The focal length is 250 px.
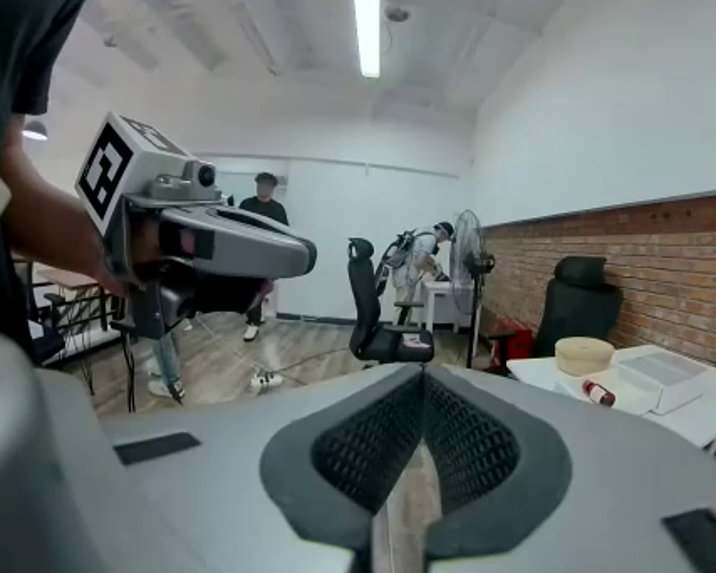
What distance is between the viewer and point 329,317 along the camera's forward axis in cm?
350.6

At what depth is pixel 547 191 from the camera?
54.04 inches

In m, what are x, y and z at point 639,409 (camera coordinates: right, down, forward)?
(0.655, 0.351, 0.372)

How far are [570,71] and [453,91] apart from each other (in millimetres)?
1906

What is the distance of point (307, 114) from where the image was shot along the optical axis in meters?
3.09

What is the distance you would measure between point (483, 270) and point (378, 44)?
84.35 inches

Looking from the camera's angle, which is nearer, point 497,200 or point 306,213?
point 497,200

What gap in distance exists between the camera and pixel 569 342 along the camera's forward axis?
706 millimetres

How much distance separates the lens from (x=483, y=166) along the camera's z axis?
255.9 cm

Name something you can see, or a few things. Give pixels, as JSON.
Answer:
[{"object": "box", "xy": [661, 374]}]

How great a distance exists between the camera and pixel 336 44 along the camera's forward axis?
220.1cm

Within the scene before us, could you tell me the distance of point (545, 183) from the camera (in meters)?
1.39

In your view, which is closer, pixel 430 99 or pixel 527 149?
pixel 527 149

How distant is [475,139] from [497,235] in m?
1.47

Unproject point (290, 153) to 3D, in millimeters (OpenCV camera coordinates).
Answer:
(-973, -1747, 3207)

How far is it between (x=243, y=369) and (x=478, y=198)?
3.08 meters

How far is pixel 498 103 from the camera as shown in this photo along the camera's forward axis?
80.84 inches

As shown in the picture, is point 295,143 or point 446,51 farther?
point 295,143
